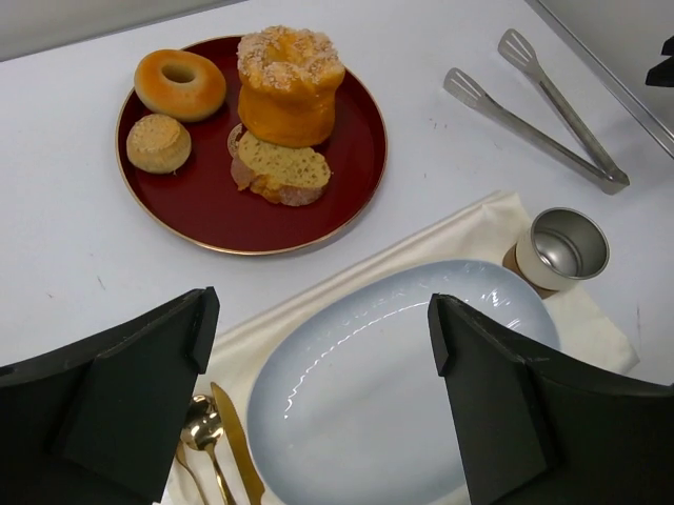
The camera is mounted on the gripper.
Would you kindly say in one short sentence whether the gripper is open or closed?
The gripper is open.

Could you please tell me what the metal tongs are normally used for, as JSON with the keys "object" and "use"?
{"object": "metal tongs", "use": "picking up and serving food"}

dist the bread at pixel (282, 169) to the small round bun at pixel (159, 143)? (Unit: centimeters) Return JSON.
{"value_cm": 13}

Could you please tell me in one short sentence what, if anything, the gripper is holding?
The gripper isn't holding anything.

